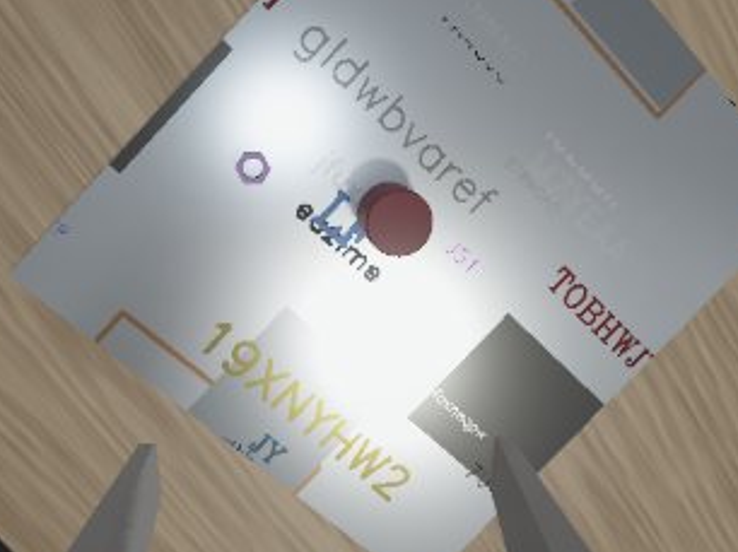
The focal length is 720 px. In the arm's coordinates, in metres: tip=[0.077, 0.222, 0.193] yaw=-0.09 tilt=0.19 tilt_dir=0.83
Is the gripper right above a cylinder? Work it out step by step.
Cylinder: pixel (394, 220)
Where the gripper would land: (268, 219)
Error right in the picture ≈ 0.063 m
Error up in the picture ≈ 0.004 m
Picture right, in the arm's axes = (cos(yaw), sin(yaw)) = (cos(-0.09), sin(-0.09)) = (0.996, -0.090)
Picture up, in the arm's axes = (-sin(yaw), cos(yaw)) = (0.090, 0.996)
Move = error right × picture right + error up × picture up = 0.063 × (0.996, -0.090) + 0.004 × (0.090, 0.996) = (0.063, -0.002) m
Goal = tip + move = (0.077, 0.222) + (0.063, -0.002) = (0.140, 0.220) m
Length of the move = √(0.063² + (-0.002)²) = 0.063 m
Lined up (within 0.02 m)? 0.063 ≥ 0.02, so no
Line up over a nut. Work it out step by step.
Nut: pixel (252, 179)
Where the gripper would land: (268, 219)
Error right in the picture ≈ -0.008 m
Error up in the picture ≈ 0.023 m
Picture right, in the arm's axes = (cos(yaw), sin(yaw)) = (cos(-0.09), sin(-0.09)) = (0.996, -0.090)
Picture up, in the arm's axes = (-sin(yaw), cos(yaw)) = (0.090, 0.996)
Move = error right × picture right + error up × picture up = -0.008 × (0.996, -0.090) + 0.023 × (0.090, 0.996) = (-0.006, 0.024) m
Goal = tip + move = (0.077, 0.222) + (-0.006, 0.024) = (0.071, 0.246) m
Length of the move = √((-0.006)² + 0.024²) = 0.025 m
Lined up to begin with (within 0.02 m)? 0.025 ≥ 0.02, so no
